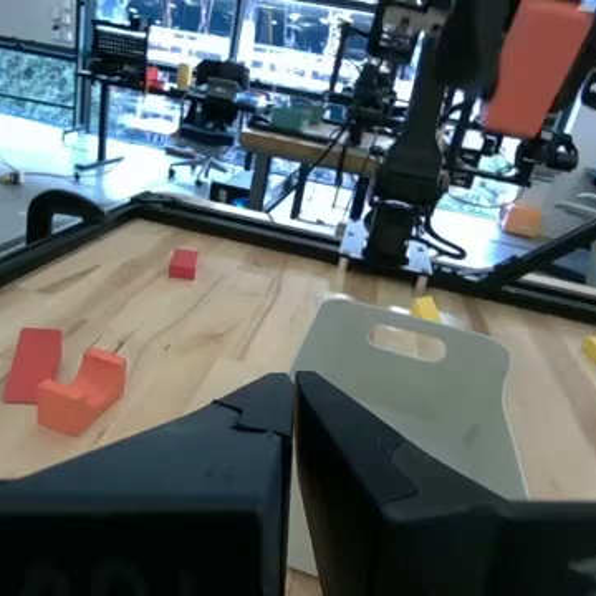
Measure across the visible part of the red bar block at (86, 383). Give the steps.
Actual span ≈ 6.7 cm
Endpoints: (43, 425), (116, 355)
Apparent span = √((116 - 43)² + (425 - 355)²) = 101 px
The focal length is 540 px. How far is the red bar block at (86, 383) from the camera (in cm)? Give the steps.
Distance = focal length × actual span / apparent span = 540 × 6.7 / 101 = 35.8 cm
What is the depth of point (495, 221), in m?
4.303
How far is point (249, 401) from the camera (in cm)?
8.9
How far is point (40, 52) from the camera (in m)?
4.675
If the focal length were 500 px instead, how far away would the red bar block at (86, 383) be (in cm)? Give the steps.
Distance = focal length × actual span / apparent span = 500 × 6.7 / 101 = 33.2 cm
